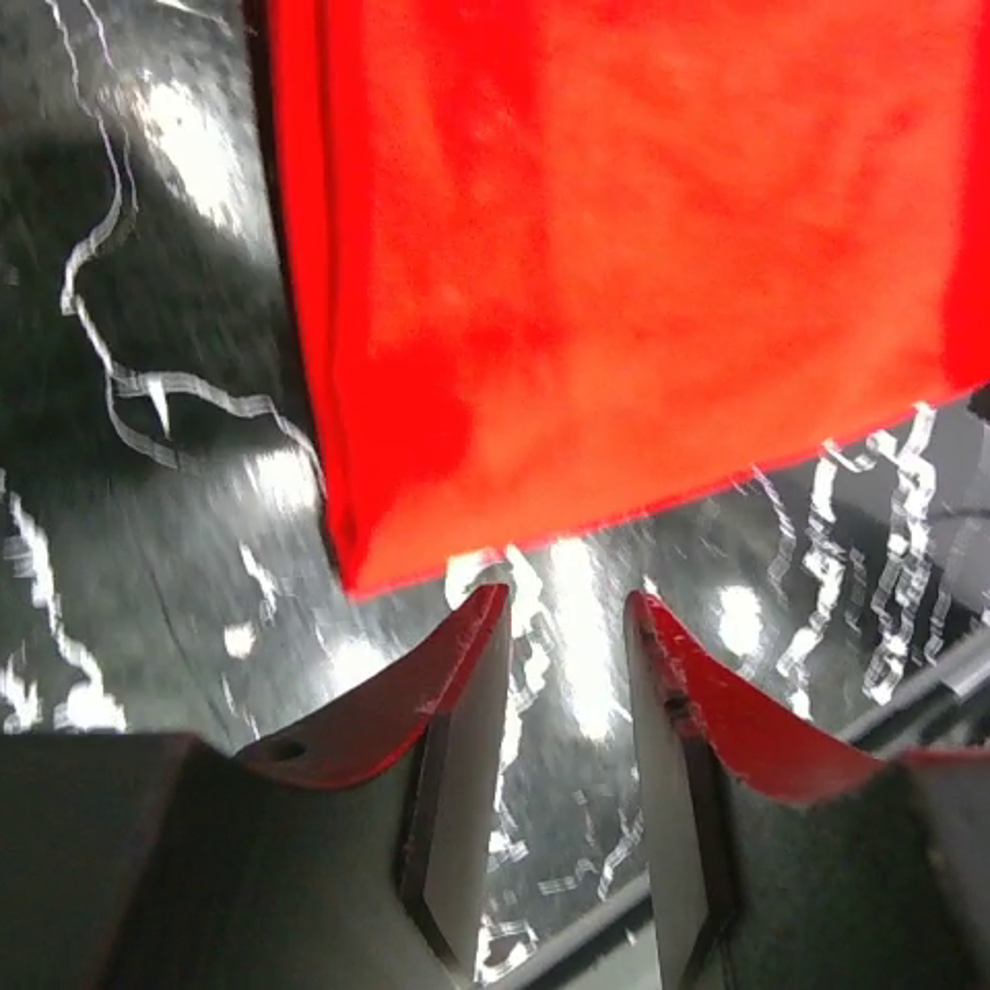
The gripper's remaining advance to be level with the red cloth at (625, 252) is 0.080 meters.
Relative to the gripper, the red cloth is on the right.
